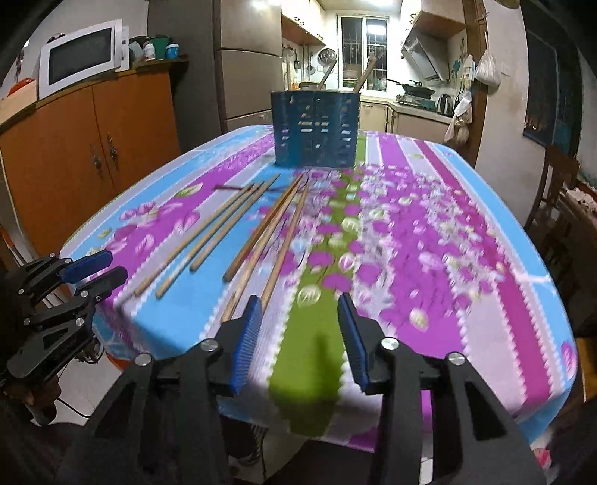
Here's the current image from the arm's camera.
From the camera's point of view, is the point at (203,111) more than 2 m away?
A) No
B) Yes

A

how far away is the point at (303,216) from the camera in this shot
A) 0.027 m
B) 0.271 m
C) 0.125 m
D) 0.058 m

B

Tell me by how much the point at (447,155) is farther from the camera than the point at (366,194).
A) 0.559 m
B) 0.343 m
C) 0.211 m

C

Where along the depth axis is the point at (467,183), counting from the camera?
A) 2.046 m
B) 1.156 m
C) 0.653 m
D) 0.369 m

D

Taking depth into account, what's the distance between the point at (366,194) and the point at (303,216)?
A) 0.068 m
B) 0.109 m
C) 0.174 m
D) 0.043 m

B

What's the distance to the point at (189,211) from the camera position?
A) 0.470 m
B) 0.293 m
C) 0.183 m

B

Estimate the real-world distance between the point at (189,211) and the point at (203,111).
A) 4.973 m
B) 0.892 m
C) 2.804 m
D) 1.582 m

B

